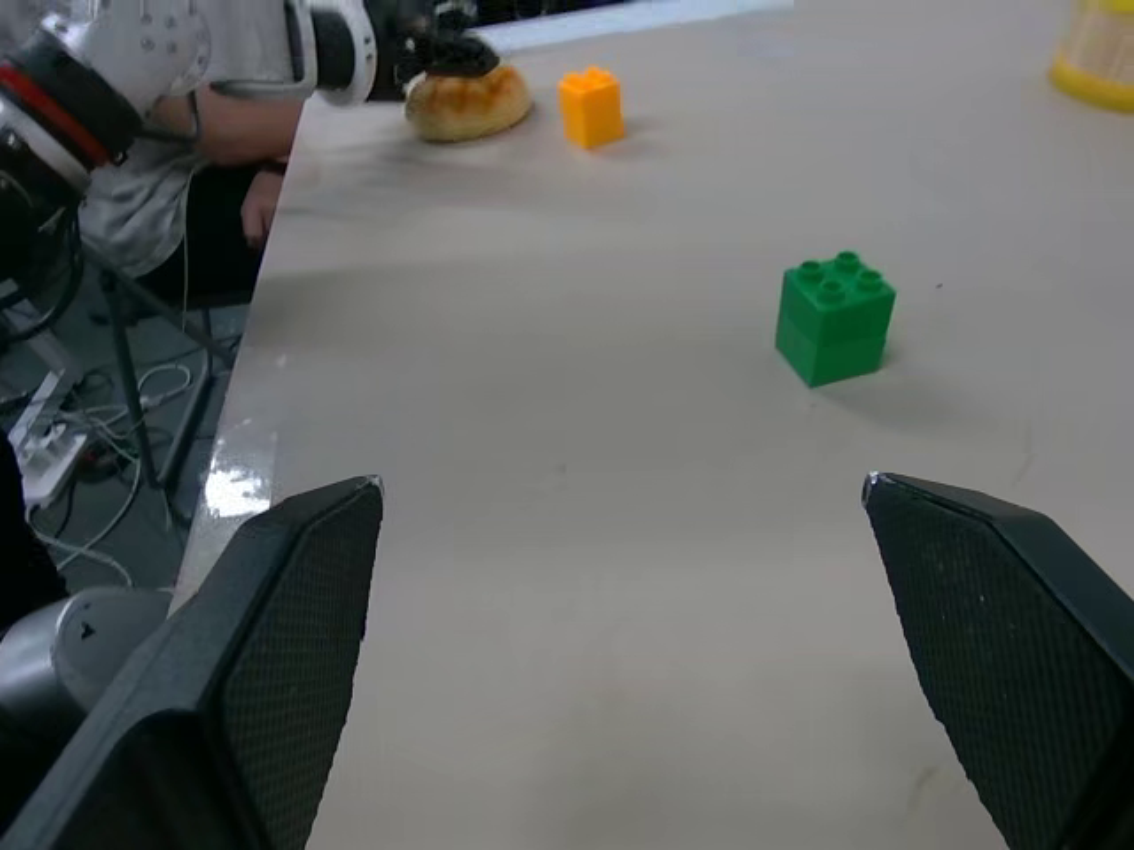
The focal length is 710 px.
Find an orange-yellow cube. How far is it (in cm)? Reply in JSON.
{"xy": [592, 105], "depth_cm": 45.7}
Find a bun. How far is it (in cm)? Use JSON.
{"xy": [470, 105], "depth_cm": 50.0}
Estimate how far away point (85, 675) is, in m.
0.364
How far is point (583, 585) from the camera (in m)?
0.220
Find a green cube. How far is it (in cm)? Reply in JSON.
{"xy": [835, 316], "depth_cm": 25.3}
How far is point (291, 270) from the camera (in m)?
0.403
